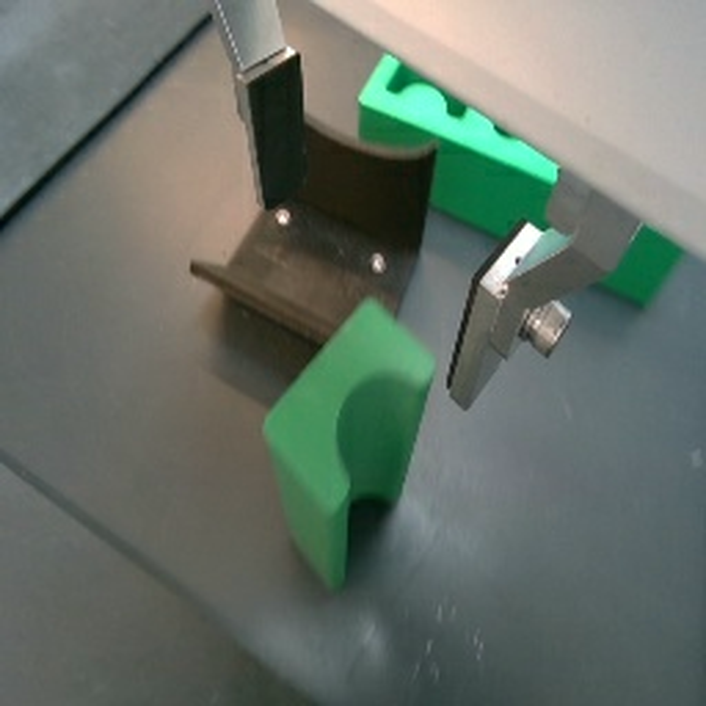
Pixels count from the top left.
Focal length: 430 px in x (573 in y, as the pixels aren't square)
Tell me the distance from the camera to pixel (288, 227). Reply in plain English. I'd say 31.8 cm.
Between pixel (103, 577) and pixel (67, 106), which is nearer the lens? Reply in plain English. Pixel (103, 577) is closer to the camera.
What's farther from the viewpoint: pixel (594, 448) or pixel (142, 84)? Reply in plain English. Pixel (142, 84) lies farther out.
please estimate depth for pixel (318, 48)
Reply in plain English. Estimated at 42.8 cm.
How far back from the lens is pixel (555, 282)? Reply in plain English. Around 9.9 cm.
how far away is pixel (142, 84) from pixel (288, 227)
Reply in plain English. About 20.5 cm apart.
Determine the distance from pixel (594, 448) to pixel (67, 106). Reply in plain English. 43.9 cm
